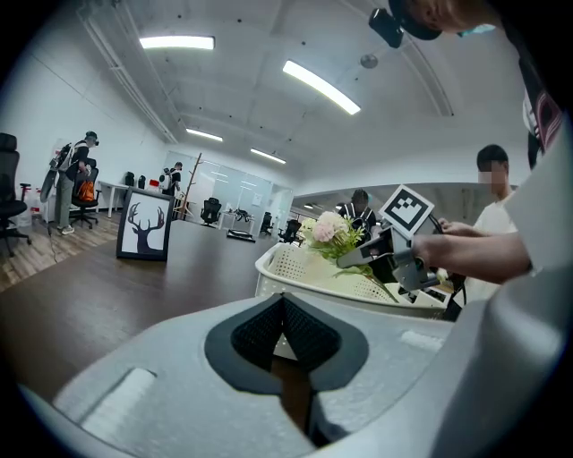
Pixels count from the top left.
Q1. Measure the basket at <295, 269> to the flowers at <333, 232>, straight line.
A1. Around 0.20 m.

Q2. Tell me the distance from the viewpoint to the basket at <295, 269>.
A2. Around 0.39 m.

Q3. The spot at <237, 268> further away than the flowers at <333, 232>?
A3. Yes.

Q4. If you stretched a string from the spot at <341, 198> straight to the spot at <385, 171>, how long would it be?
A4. Around 2.39 m.

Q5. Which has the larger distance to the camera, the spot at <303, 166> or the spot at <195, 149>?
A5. The spot at <303, 166>.

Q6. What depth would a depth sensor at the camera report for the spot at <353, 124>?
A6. Around 2.58 m.

